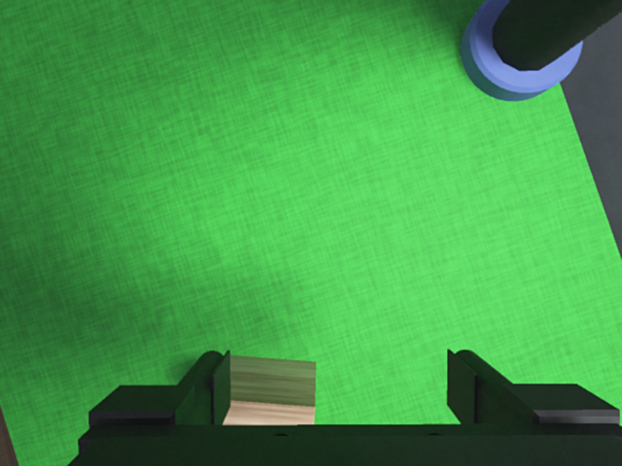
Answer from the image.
In image terms, is the block left of the end effector? True or false?

true

How far from the camera would you say the block is?

roughly 22.3 cm

In the gripper frame, what's the up/down move from the current aim to pixel 359,409?

down: 10.2 cm

Tool tip moves 20 cm along its heading. Still short of pixel 294,139 afterwards? True or false?

false

how far ahead along the gripper direction is pixel 359,409

roughly 15.3 cm

Operator question: how far should I jog the arm left/right and up/down to center on pixel 294,139?

left: 2.5 cm, up: 13.2 cm

Is the tool tip left of pixel 359,409? True or false?

true

